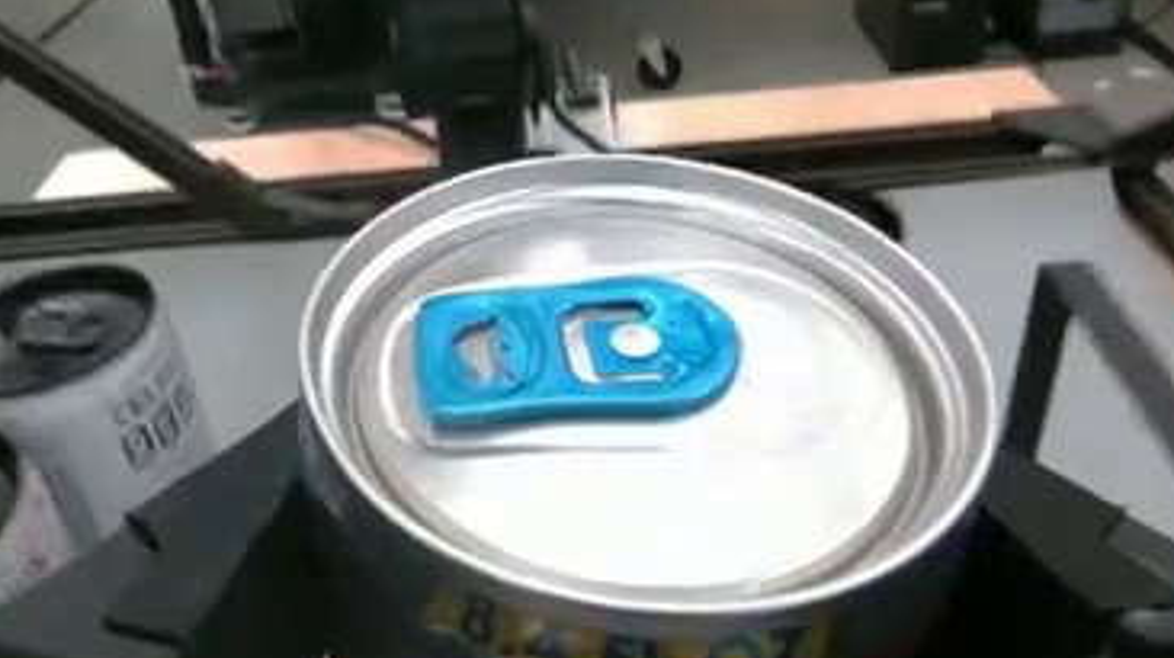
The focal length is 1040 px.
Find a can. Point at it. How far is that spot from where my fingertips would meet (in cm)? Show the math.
Where the fingertips would meet: at (554, 440), depth ≈ 10.9 cm
Can: at (649, 380), depth ≈ 7.9 cm
Ahead = object depth - fingertip depth = 7.9 - 10.9 = -3.0 cm
Right of the fingertips ≈ 0.4 cm
Down from the fingertips ≈ -1.0 cm
Distance = sqrt(ahead^2 + right^2 + down^2) = sqrt((-3.0)^2 + 0.4^2 + (-1.0)^2) = 3.2 cm
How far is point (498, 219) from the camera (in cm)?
9.7
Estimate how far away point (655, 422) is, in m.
0.08
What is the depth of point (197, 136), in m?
2.80
